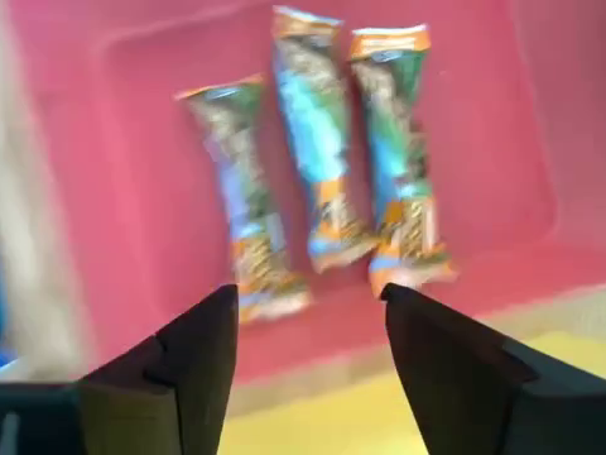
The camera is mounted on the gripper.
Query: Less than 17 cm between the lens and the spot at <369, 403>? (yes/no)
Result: No
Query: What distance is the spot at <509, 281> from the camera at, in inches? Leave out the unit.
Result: 7.8
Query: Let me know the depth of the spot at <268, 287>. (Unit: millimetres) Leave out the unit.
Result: 195
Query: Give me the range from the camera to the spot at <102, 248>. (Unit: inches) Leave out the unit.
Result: 8.1
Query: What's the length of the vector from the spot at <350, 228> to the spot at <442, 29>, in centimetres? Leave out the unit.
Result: 12.2
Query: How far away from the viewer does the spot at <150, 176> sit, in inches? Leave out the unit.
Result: 8.2
